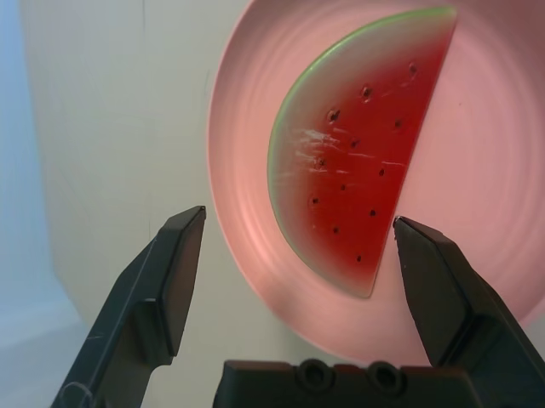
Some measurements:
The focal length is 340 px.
[INFO] measured distance the pink plate seen at (493,171) to the watermelon wedge seen at (363,183): 5.1 cm.
[INFO] the pink plate seen at (493,171) depth value: 12.9 cm.
[INFO] closest between the watermelon wedge seen at (363,183) and the surface at (460,348): The surface at (460,348).
